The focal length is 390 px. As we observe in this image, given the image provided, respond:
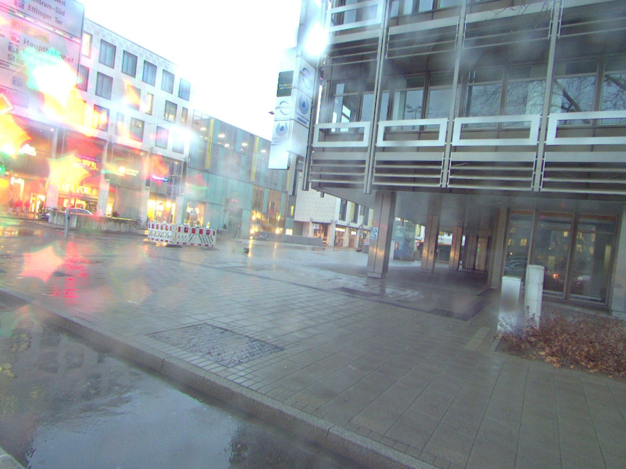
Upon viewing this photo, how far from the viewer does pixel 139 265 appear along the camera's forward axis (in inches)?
443

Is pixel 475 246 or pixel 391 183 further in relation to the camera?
pixel 475 246

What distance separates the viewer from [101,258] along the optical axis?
11.8 meters

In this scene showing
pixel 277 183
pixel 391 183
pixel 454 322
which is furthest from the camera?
pixel 277 183

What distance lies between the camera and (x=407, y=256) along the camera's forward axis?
43.4 metres

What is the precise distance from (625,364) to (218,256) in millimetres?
18128

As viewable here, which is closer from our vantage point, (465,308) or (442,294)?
(465,308)

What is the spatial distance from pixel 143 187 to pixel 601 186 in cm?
4957

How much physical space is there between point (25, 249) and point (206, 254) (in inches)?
350

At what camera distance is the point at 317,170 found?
1513 centimetres

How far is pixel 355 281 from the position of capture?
41.6 feet

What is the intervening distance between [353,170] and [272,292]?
23.3 ft

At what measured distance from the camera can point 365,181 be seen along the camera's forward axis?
12.8 metres

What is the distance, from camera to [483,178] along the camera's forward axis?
11.0 metres

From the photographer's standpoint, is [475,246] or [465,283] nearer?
[465,283]

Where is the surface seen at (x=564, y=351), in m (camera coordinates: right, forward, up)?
(3.75, 5.53, -1.68)

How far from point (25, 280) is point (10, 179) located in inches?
1978

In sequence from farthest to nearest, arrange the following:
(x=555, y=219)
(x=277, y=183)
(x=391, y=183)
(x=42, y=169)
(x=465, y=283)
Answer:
(x=277, y=183) > (x=42, y=169) > (x=465, y=283) > (x=555, y=219) > (x=391, y=183)

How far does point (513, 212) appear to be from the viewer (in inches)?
563

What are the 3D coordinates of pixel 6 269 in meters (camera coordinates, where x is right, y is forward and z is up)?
(-6.48, 8.48, -0.73)

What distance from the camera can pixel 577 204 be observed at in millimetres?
13225

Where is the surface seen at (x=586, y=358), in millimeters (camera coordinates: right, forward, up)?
(4088, 5540, -1789)

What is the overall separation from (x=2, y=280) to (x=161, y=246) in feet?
41.4
